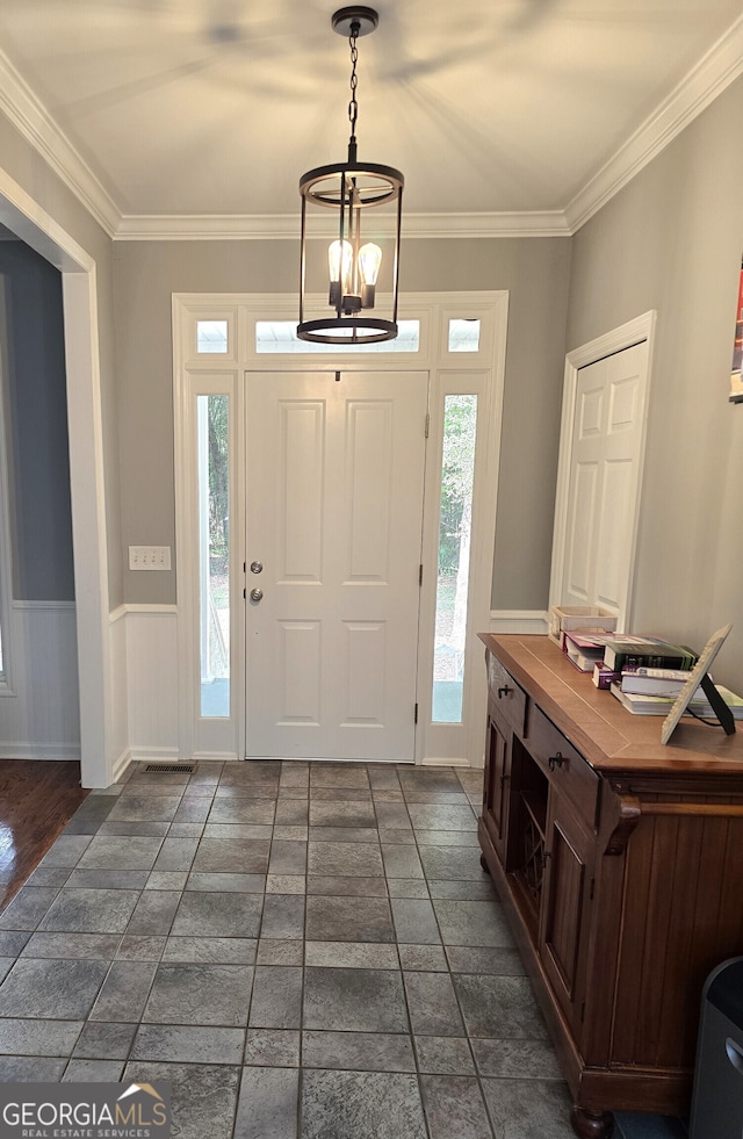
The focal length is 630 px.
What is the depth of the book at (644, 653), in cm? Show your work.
Opposite edges: (603, 655), (695, 655)
True span ≈ 25.0 cm
Span in pixels = 695 - 603 = 92 px
Depth = focal length × true span / span in pixels = 630 × 25.0 / 92 = 171.2 cm
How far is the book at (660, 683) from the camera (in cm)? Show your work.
Opposite edges: (620, 677), (686, 684)
True span ≈ 16.8 cm
Span in pixels = √((686 - 620)² + (684 - 677)²) = 66 px
Depth = focal length × true span / span in pixels = 630 × 16.8 / 66 = 160.4 cm
